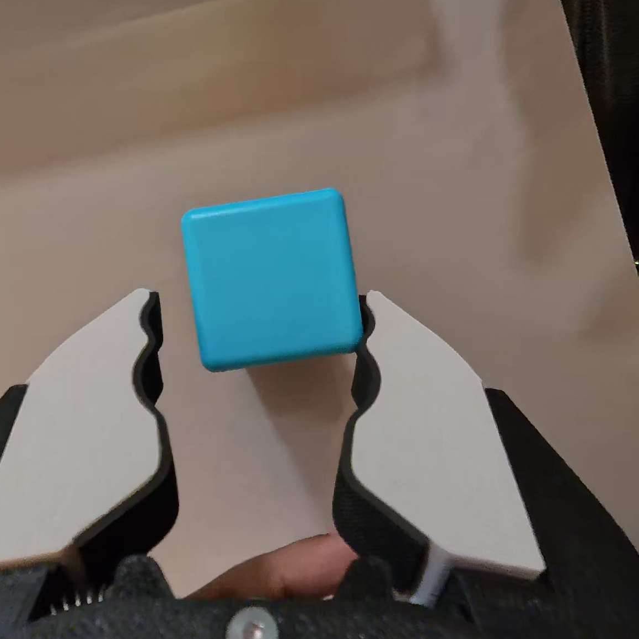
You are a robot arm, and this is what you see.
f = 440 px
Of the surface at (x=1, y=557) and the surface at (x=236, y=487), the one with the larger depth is the surface at (x=236, y=487).
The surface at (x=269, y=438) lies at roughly 9.2 inches from the camera.
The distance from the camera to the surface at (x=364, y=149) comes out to 9.6 inches.
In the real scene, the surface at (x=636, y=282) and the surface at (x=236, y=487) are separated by 9.2 inches, point to point.
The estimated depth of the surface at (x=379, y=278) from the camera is 9.5 inches.
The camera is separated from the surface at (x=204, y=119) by 9.2 inches.
